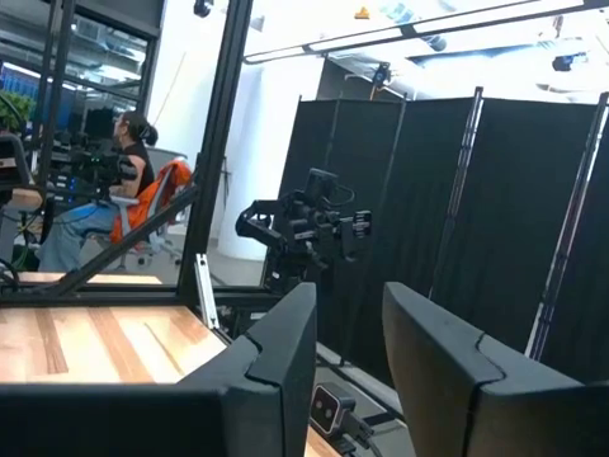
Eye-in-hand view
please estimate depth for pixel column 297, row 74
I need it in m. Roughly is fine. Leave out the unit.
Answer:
3.64
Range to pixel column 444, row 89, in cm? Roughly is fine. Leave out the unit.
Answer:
347
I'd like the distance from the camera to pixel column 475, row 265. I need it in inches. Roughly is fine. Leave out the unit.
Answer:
71
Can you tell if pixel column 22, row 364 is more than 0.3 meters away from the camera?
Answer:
Yes
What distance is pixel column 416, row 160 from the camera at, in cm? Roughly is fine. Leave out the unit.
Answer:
206
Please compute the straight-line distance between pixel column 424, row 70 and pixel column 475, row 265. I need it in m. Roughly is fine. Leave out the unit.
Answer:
2.39
